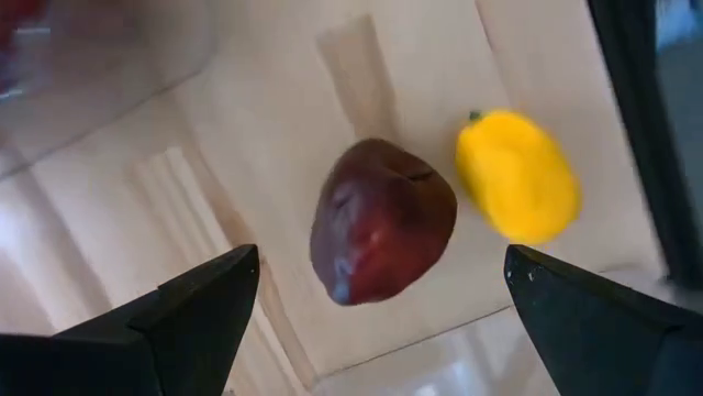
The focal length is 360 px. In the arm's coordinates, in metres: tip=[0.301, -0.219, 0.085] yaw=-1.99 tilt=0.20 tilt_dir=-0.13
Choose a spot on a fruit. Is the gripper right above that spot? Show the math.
Fruit: pixel (387, 205)
Going straight down, the gripper lands at: (384, 235)
Gap right in the image ≈ 0.001 m
Gap up in the image ≈ 0.012 m
Image right, in the arm's axes = (cos(yaw), sin(yaw)) = (cos(-1.99), sin(-1.99)) = (-0.407, -0.913)
Image up, in the arm's axes = (-sin(yaw), cos(yaw)) = (0.913, -0.407)
Move = gap right * image right + gap up * image up = 0.001 * (-0.407, -0.913) + 0.012 * (0.913, -0.407) = (0.011, -0.006) m
Goal = tip + move = (0.301, -0.219) + (0.011, -0.006) = (0.312, -0.225) m
Length of the move = sqrt(0.011^2 + (-0.006)^2) = 0.013 m
Lined up (within 0.02 m)? 0.013 < 0.02, so yes
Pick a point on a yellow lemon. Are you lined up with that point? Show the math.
Yellow lemon: pixel (521, 182)
Going straight down, the gripper lands at: (384, 235)
Gap right in the image ≈ 0.059 m
Gap up in the image ≈ 0.020 m
Image right, in the arm's axes = (cos(yaw), sin(yaw)) = (cos(-1.99), sin(-1.99)) = (-0.407, -0.913)
Image up, in the arm's axes = (-sin(yaw), cos(yaw)) = (0.913, -0.407)
Move = gap right * image right + gap up * image up = 0.059 * (-0.407, -0.913) + 0.020 * (0.913, -0.407) = (-0.006, -0.062) m
Goal = tip + move = (0.301, -0.219) + (-0.006, -0.062) = (0.295, -0.281) m
Length of the move = sqrt((-0.006)^2 + (-0.062)^2) = 0.062 m
Lined up (within 0.02 m)? 0.062 >= 0.02, so no
